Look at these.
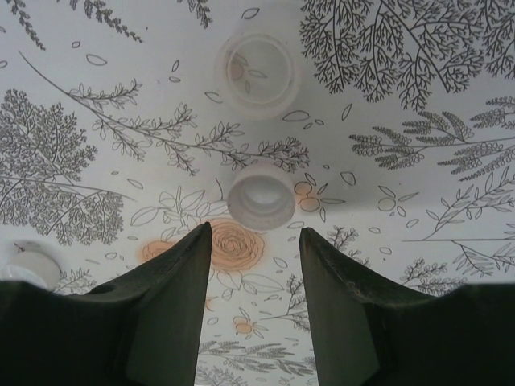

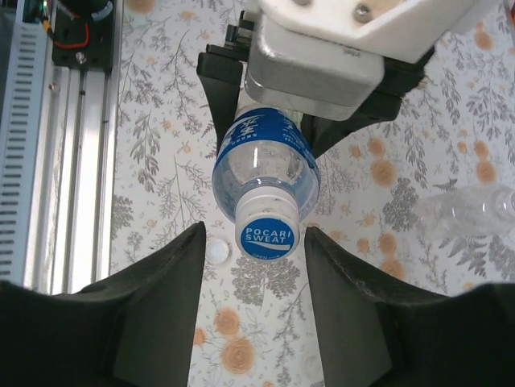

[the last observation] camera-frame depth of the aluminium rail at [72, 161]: 15.3 in
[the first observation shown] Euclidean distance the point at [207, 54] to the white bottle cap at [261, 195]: 2.7 in
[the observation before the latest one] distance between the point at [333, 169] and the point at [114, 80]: 4.1 in
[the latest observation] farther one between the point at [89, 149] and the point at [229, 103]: The point at [89, 149]
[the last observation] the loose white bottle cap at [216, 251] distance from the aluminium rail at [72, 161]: 8.3 in
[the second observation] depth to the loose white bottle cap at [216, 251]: 15.5 in
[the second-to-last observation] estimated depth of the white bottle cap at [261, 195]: 6.2 in
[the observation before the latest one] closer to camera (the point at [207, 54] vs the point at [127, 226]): The point at [207, 54]
